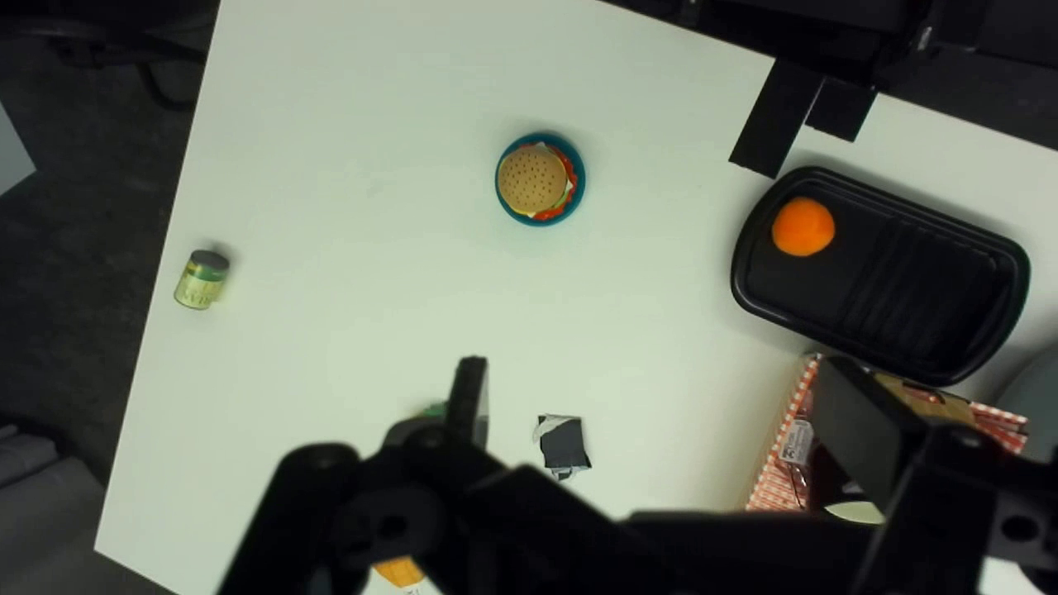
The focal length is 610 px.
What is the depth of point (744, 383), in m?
0.654
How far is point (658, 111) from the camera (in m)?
0.626
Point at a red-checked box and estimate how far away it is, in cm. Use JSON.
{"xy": [773, 491], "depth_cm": 64.3}
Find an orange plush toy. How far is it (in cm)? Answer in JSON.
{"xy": [804, 227], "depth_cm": 57.2}
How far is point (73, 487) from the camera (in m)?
1.841
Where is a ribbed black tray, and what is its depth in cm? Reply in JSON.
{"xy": [896, 284], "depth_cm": 60.2}
